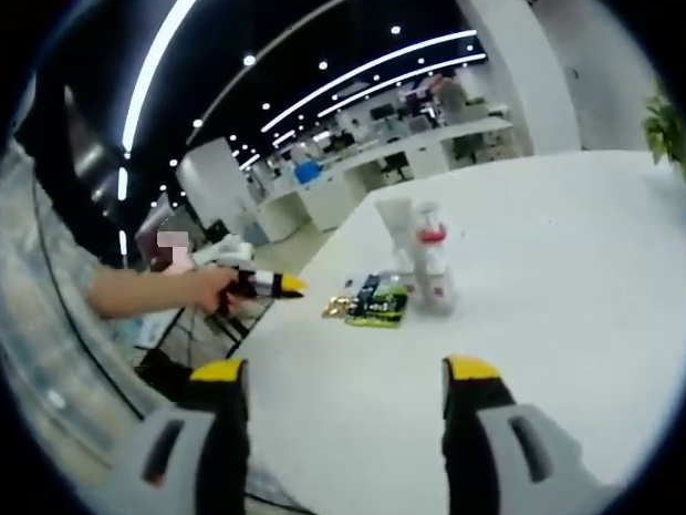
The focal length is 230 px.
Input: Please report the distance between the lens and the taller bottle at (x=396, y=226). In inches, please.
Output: 13.5 inches
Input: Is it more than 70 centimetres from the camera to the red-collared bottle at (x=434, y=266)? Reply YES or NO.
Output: NO
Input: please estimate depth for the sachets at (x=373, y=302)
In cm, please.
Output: 44.1 centimetres
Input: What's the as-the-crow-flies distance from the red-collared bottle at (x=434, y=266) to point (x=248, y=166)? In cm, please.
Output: 538.2 centimetres
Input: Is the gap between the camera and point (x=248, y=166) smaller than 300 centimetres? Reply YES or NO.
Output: NO
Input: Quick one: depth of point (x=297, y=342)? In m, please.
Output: 0.445 metres
